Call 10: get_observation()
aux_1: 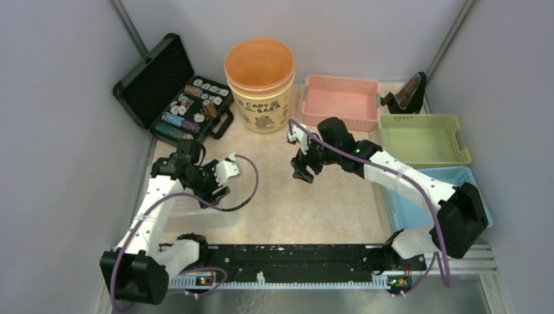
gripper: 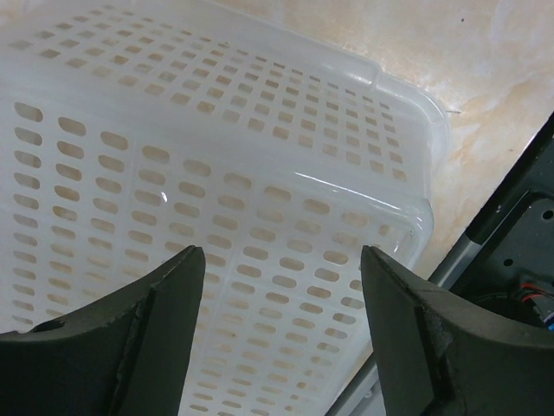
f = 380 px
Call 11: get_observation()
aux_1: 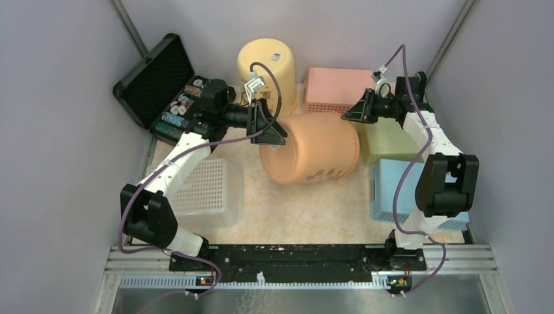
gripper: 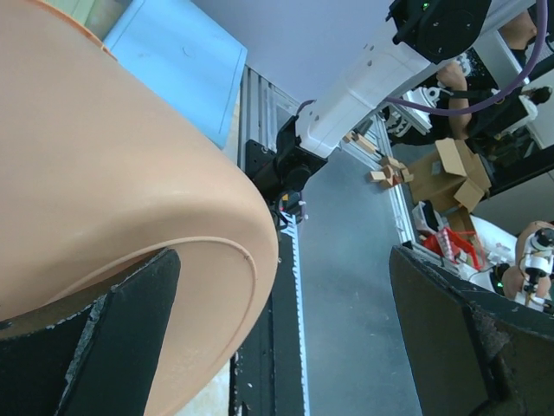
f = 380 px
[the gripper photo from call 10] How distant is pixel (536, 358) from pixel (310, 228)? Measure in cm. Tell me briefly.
About 11 cm.
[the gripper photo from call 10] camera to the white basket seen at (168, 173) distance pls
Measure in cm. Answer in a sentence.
It's about 14 cm away.
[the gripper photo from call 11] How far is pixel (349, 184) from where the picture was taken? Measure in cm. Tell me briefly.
Close to 90 cm.
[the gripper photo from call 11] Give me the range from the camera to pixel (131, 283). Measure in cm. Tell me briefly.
11 cm.
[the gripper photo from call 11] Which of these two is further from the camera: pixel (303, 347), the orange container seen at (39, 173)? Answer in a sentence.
Pixel (303, 347) lies farther out.
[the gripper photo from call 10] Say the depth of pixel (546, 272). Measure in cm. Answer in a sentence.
That's 26 cm.
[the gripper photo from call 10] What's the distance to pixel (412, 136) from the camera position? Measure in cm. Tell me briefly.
Maybe 19 cm.
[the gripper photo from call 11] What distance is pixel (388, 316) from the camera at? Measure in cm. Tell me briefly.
Close to 76 cm.
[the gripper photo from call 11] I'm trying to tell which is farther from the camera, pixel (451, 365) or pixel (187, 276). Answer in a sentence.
That's pixel (187, 276).
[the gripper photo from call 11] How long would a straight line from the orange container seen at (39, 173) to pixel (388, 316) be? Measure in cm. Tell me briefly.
About 76 cm, straight-line.
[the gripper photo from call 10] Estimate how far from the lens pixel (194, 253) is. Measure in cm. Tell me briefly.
Approximately 14 cm.
